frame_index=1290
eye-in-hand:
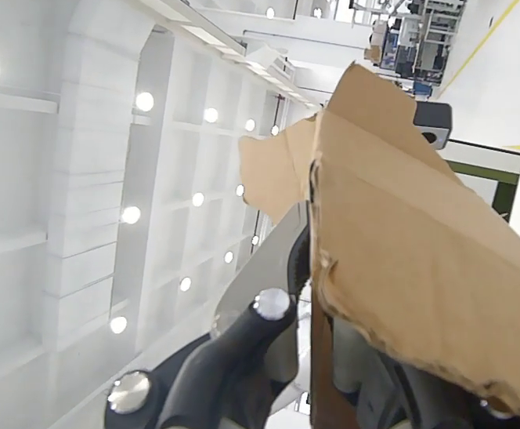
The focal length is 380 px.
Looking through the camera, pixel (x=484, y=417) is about 0.06 m away.
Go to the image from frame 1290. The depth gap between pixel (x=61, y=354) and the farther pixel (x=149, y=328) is 1.19 m.
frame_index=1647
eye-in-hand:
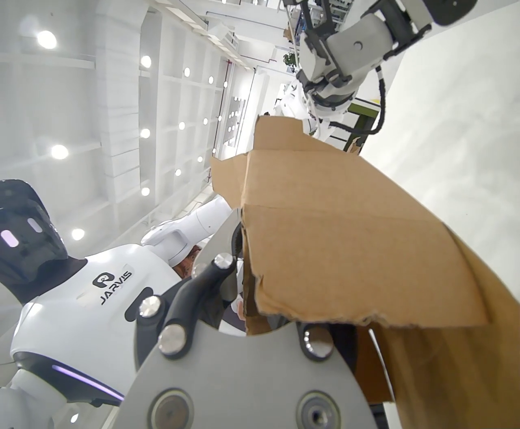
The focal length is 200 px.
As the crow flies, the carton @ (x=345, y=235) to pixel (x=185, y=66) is 6.33 m.
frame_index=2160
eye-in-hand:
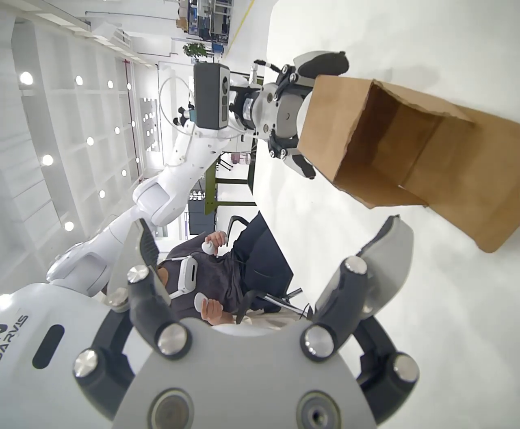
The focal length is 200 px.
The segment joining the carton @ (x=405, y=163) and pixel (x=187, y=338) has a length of 0.22 m.
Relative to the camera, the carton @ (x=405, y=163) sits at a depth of 0.18 m.
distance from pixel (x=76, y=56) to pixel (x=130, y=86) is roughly 1.82 m
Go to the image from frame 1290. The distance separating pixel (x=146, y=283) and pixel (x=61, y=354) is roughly 1.32 m.
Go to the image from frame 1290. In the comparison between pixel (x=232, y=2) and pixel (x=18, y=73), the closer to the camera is pixel (x=18, y=73).
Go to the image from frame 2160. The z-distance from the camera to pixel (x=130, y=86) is 5.81 m.
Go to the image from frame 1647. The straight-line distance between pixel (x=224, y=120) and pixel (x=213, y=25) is 2.85 m.
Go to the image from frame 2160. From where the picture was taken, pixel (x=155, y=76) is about 5.75 m away.
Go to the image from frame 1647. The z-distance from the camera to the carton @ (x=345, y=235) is 0.06 m.
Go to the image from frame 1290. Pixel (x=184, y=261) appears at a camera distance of 6.37 m.
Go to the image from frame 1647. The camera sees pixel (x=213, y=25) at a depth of 4.58 m.
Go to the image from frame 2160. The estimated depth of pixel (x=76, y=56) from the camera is 4.02 m.
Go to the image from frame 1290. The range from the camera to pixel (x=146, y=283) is 5.65 m.
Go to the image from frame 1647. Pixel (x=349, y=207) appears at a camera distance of 0.07 m.
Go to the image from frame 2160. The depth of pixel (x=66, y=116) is 3.97 m.
